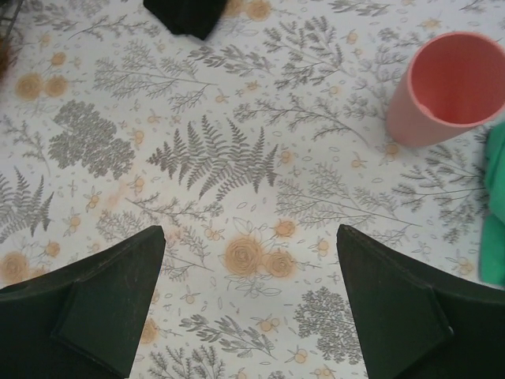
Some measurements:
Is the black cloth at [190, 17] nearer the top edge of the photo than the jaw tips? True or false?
True

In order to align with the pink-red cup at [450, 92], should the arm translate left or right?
Right

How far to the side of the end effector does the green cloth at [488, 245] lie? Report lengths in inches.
Right 9.3 in

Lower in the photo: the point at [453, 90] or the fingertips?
The fingertips

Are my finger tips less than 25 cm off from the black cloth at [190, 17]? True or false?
False

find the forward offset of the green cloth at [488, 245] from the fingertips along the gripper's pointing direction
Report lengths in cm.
~7.8 cm

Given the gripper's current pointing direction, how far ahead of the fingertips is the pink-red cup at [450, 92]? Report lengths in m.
~0.187 m

